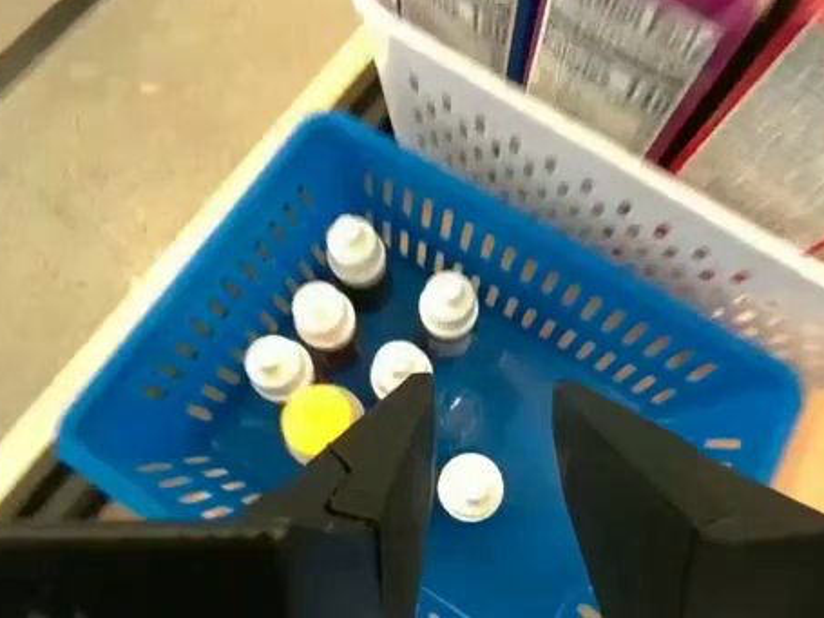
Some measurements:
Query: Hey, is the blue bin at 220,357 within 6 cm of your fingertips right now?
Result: No
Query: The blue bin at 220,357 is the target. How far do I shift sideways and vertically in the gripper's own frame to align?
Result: Left by 7.6 cm, down by 2.0 cm
